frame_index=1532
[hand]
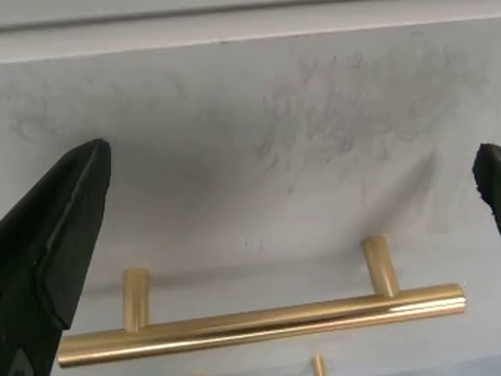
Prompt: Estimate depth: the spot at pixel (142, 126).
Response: That's 5.5 inches.

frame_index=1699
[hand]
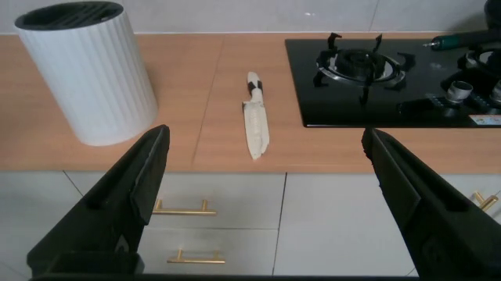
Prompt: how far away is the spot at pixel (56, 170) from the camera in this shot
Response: Approximately 16.6 inches.

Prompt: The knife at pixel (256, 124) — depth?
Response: Roughly 18.6 inches from the viewpoint.

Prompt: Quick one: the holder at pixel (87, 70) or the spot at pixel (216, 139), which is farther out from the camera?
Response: That would be the spot at pixel (216, 139).

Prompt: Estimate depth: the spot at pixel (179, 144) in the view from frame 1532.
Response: Maybe 5.8 inches.

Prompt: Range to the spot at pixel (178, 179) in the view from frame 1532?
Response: It's 6.2 inches away.

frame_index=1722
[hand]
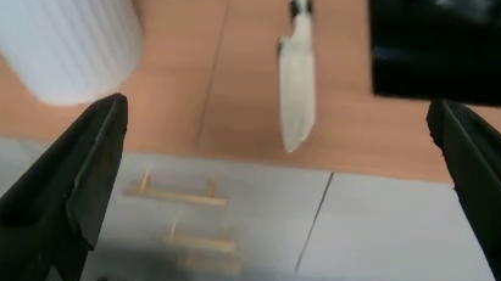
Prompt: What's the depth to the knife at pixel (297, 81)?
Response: Roughly 18.5 inches.

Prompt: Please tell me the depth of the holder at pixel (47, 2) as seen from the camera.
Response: The camera is 13.3 inches from the holder at pixel (47, 2).

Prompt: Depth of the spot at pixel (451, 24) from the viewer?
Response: I'd estimate 20.5 inches.

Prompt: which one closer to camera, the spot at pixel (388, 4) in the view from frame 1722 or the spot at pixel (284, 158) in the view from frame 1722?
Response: Going with the spot at pixel (284, 158) in the view from frame 1722.

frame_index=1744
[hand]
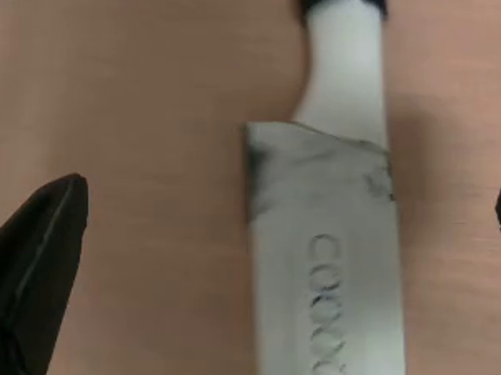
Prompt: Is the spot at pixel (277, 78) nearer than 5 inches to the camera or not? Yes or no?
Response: No.

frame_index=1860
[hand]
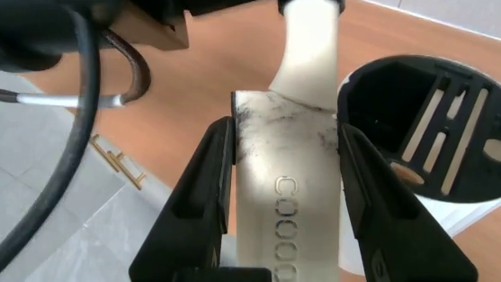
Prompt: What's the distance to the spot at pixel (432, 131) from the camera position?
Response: Maybe 8.8 inches.

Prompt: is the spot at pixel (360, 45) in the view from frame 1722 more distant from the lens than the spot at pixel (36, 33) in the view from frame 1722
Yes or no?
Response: Yes.

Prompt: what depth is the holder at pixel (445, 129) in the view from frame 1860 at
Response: Approximately 8.8 inches.

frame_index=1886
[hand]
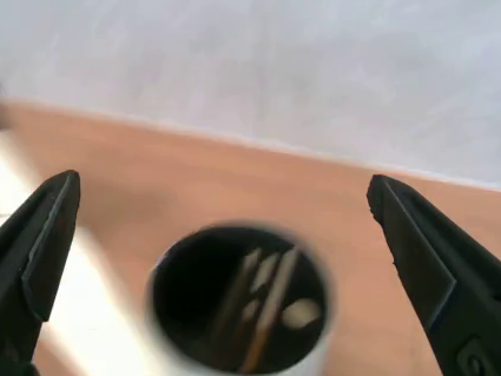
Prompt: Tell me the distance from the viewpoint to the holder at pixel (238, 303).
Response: Depth: 12.4 inches.

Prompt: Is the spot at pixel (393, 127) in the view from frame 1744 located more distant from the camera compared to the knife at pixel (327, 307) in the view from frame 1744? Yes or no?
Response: Yes.

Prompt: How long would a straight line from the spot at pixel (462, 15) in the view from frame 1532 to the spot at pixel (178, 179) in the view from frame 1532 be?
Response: Just about 3.8 inches.

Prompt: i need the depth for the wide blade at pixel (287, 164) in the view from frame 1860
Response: Estimated at 5.0 inches.

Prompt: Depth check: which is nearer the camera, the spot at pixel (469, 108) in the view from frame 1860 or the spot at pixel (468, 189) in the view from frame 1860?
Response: the spot at pixel (468, 189) in the view from frame 1860

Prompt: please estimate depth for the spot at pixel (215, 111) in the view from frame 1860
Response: Roughly 21.4 inches.

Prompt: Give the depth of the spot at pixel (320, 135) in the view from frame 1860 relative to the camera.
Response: 5.1 inches or so.

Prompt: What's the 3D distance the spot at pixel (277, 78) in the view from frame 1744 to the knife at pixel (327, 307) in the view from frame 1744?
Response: Estimated: 3.4 inches.

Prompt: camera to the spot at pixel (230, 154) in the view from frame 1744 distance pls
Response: Roughly 7.7 inches from the viewpoint.

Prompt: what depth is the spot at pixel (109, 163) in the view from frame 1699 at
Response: The spot at pixel (109, 163) in the view from frame 1699 sits about 16.6 inches away.

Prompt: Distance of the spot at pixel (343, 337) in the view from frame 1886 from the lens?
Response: Maybe 19.8 inches.

